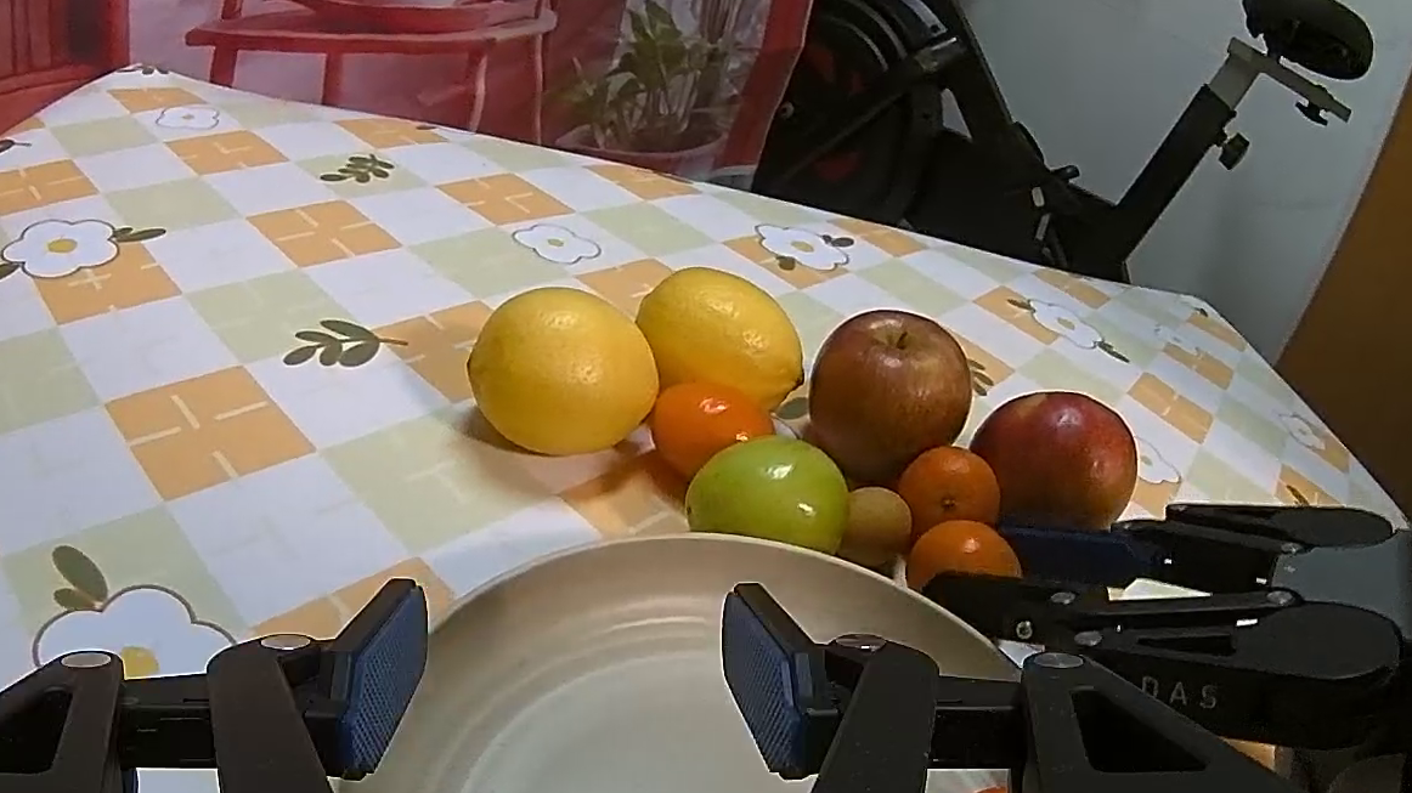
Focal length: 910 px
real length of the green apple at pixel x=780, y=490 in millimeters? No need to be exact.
48 mm.
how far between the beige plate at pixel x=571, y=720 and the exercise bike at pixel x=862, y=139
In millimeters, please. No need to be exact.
1381 mm.
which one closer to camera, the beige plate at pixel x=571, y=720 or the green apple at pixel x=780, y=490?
The beige plate.
